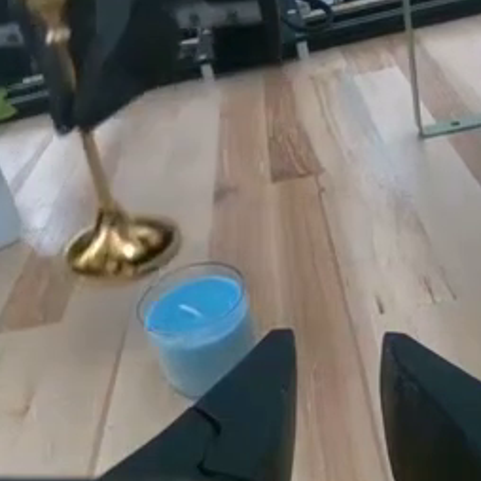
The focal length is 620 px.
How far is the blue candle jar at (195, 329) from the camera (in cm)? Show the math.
Real size ≈ 4.4 cm
Edges: (156, 347), (248, 306)
Size in pixels = √((248 - 156)² + (347 - 306)²) = 101 px
Depth = focal length × real size / size in pixels = 620 × 4.4 / 101 = 27.0 cm
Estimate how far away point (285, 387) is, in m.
0.08
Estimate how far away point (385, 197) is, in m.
0.40
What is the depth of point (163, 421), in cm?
28.3
